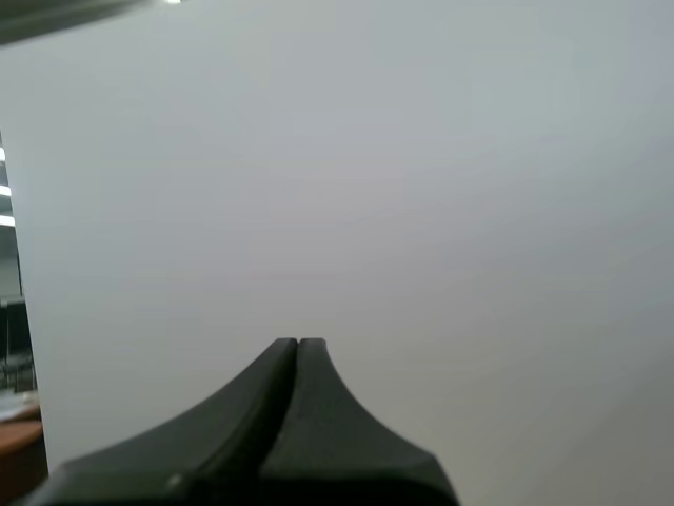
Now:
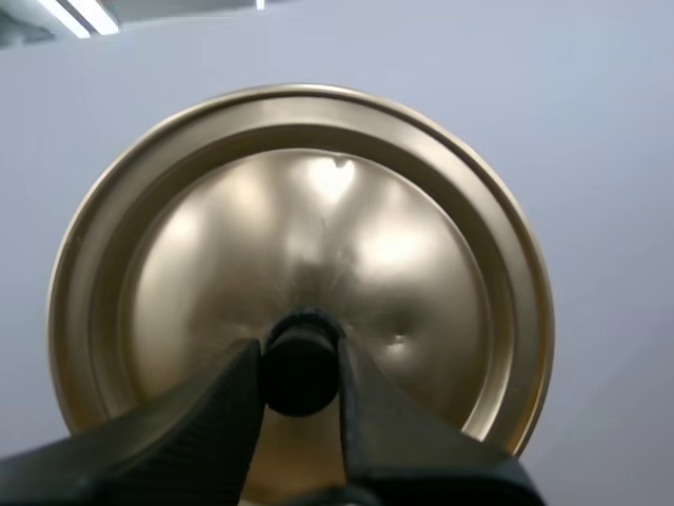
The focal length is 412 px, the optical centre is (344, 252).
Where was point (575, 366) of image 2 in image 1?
out of view
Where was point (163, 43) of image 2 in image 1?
out of view
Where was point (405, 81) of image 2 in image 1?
out of view
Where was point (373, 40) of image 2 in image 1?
out of view
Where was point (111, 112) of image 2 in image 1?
[276, 26]
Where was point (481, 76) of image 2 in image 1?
out of view
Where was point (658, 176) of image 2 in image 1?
out of view
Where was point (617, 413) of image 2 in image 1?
out of view
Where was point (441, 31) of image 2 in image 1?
out of view
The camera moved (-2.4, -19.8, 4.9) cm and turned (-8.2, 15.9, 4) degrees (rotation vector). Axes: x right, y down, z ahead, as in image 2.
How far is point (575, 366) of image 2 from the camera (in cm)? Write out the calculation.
Match in image 1: out of view, so can't triangulate
Depth by eye ≈ 43.9 cm
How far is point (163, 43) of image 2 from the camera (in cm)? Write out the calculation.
Match in image 1: out of view, so can't triangulate
Depth by eye ≈ 34.3 cm
